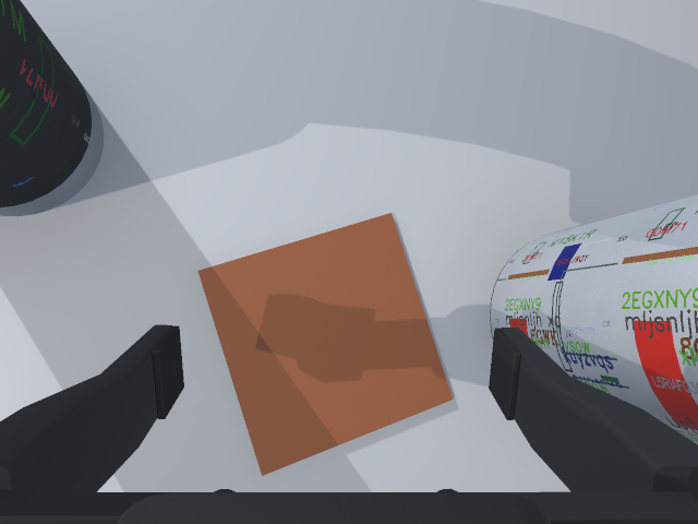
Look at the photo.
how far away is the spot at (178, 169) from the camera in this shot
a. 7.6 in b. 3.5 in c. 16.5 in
a
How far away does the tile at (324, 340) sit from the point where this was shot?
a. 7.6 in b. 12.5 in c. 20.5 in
a
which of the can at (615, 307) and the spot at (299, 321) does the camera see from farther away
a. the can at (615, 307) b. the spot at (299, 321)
b
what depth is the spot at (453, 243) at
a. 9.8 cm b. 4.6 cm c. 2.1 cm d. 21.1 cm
d
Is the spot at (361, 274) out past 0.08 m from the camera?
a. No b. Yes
b
